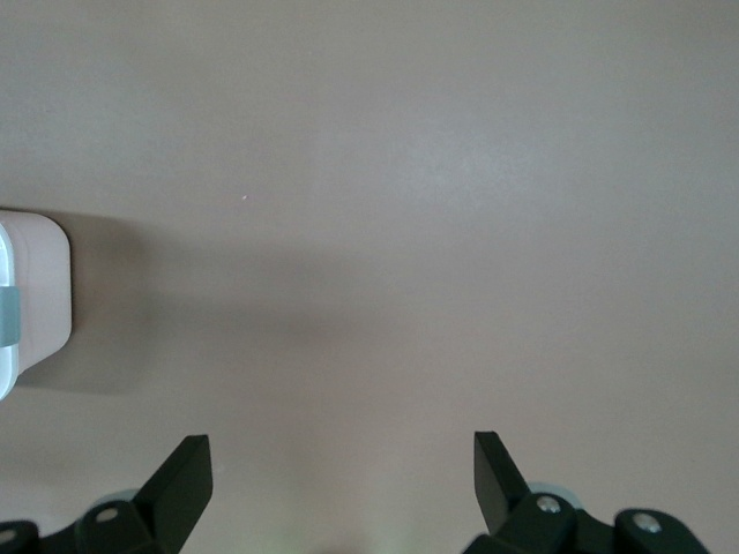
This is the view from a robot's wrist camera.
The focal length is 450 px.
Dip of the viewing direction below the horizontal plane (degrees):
80 degrees
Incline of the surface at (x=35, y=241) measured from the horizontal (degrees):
79 degrees
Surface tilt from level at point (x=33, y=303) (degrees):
78 degrees
